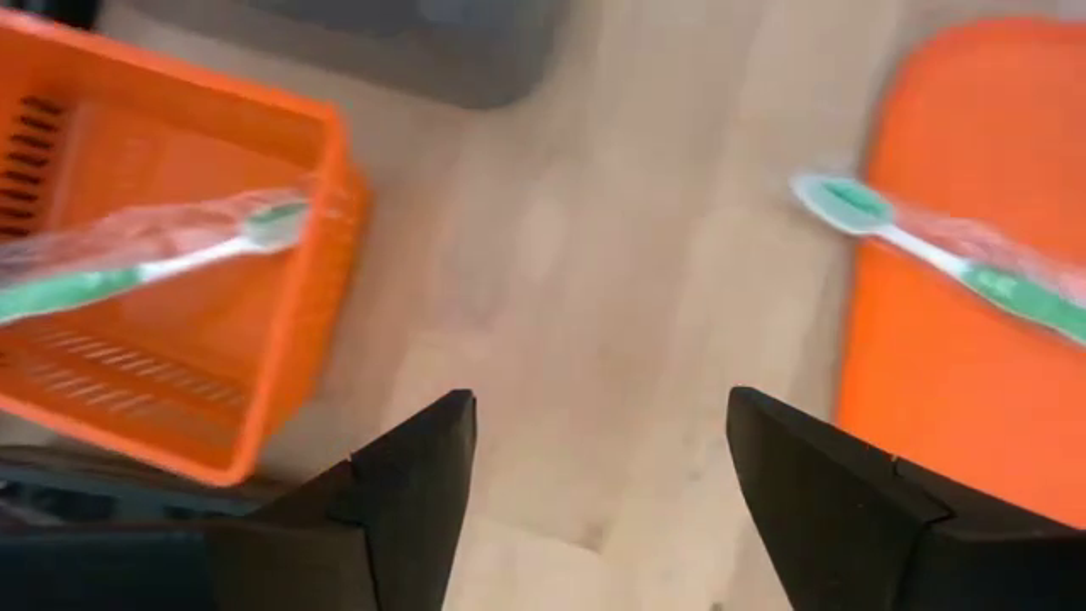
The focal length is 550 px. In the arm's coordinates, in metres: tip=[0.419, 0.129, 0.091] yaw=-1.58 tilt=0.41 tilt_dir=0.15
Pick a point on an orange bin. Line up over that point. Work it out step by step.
Orange bin: at (291, 367)
Going straight down, the gripper lands at: (593, 376)
Error right in the image ~ -0.093 m
Error up in the image ~ 0.005 m
Image right, in the arm's axes = (cos(yaw), sin(yaw)) = (cos(-1.58), sin(-1.58)) = (-0.009, -1.000)
Image up, in the arm's axes = (-sin(yaw), cos(yaw)) = (1.000, -0.009)
Move = error right * image right + error up * image up = -0.093 * (-0.009, -1.000) + 0.005 * (1.000, -0.009) = (0.006, 0.093) m
Goal = tip + move = (0.419, 0.129) + (0.006, 0.093) = (0.425, 0.222) m
Distance to move = sqrt(0.006**2 + 0.093**2) = 0.093 m
Lined up already (within 0.02 m)? 0.093 >= 0.02, so no
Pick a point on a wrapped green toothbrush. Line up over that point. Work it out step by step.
Wrapped green toothbrush: at (146, 257)
Going straight down, the gripper lands at: (593, 376)
Error right in the image ~ -0.148 m
Error up in the image ~ 0.041 m
Image right, in the arm's axes = (cos(yaw), sin(yaw)) = (cos(-1.58), sin(-1.58)) = (-0.009, -1.000)
Image up, in the arm's axes = (-sin(yaw), cos(yaw)) = (1.000, -0.009)
Move = error right * image right + error up * image up = -0.148 * (-0.009, -1.000) + 0.041 * (1.000, -0.009) = (0.042, 0.148) m
Goal = tip + move = (0.419, 0.129) + (0.042, 0.148) = (0.461, 0.277) m
Distance to move = sqrt(0.042**2 + 0.148**2) = 0.154 m
Lined up already (within 0.02 m)? 0.154 >= 0.02, so no
